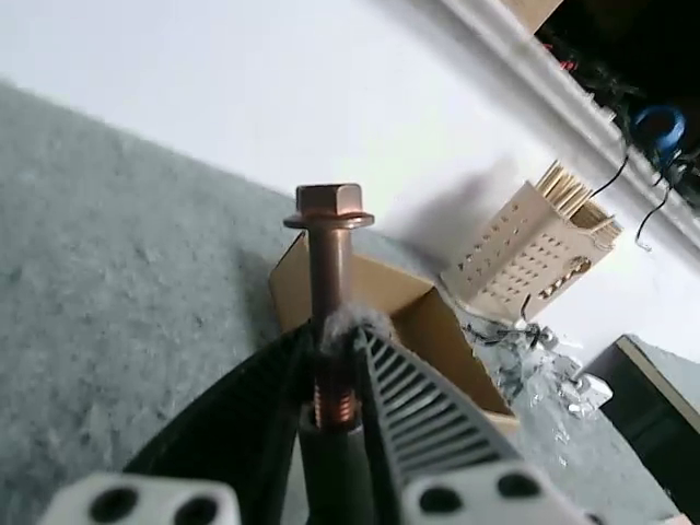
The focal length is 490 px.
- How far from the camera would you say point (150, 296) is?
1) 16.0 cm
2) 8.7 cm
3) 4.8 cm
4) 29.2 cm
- 4
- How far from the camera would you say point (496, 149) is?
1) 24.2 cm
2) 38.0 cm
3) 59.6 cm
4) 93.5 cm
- 3
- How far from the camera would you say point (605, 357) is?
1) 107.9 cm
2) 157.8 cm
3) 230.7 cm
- 1
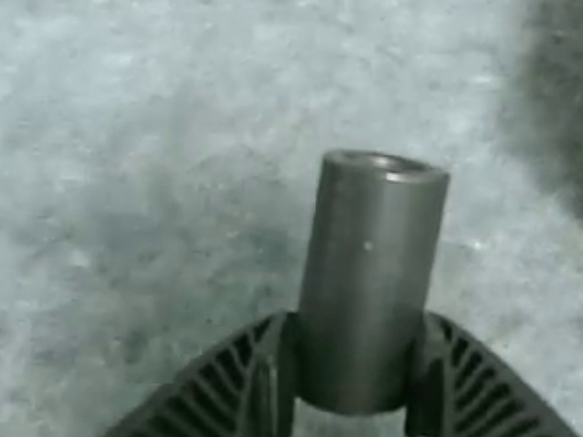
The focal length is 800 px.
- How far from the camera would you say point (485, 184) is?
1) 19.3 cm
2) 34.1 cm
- 1
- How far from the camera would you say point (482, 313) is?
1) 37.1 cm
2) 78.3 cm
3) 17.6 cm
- 3
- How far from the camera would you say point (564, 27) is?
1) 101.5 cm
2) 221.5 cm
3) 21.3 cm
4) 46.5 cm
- 3
